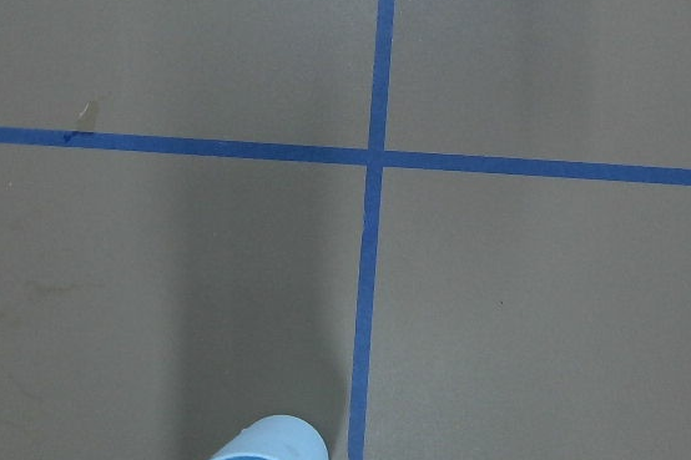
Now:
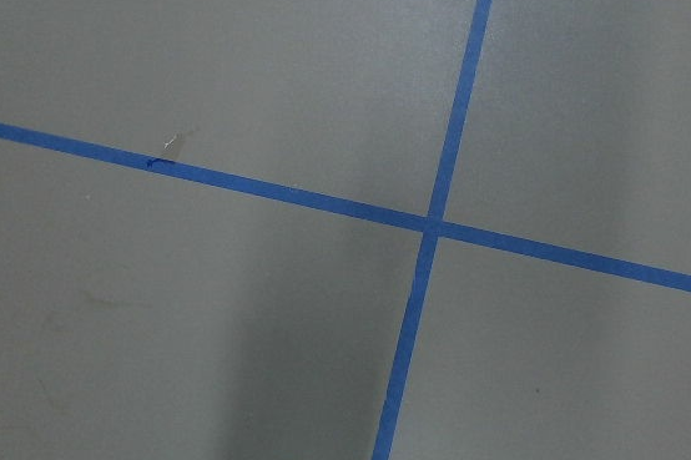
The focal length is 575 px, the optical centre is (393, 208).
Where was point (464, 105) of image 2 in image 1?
[389, 22]
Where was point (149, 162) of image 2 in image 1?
[66, 137]
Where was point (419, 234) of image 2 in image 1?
[363, 168]
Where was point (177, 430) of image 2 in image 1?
[157, 399]
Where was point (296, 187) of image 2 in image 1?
[227, 139]
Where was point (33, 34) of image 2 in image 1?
out of view
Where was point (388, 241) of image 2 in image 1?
[332, 180]
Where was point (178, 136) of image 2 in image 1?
[91, 104]
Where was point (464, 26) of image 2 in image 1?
out of view
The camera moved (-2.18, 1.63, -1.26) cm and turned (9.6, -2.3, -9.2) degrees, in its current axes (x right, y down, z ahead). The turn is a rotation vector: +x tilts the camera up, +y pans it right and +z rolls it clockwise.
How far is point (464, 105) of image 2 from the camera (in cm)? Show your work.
Same point in image 1: (389, 22)
Lens distortion: small
Corrected for the turn = (389, 22) rotated by (-9.6, 2.3, 9.2) degrees = (433, 127)
Disparity in x = 433 − 464 = -31 px
Pixels from centre = 433 − 393 = 40 px
Depth = (focal length × move right − pixels from centre × move ahead) ÷ disparity = (575 × (-2.18) − 40 × (-1.26)) ÷ (-31) = (-1253.5 − (-50.4)) ÷ (-31) = -1203.1 ÷ (-31) = 38.8 cm
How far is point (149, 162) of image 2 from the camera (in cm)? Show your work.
Same point in image 1: (66, 137)
Lens distortion: small
Corrected for the turn = (66, 137) rotated by (-9.6, 2.3, 9.2) degrees = (107, 186)
Disparity in x = 107 − 149 = -42 px
Pixels from centre = 107 − 393 = -286 px
Depth = (focal length × move right − pixels from centre × move ahead) ÷ disparity = (575 × (-2.18) − (-286) × (-1.26)) ÷ (-42) = (-1253.5 − 360.36) ÷ (-42) = -1613.86 ÷ (-42) = 38.4 cm
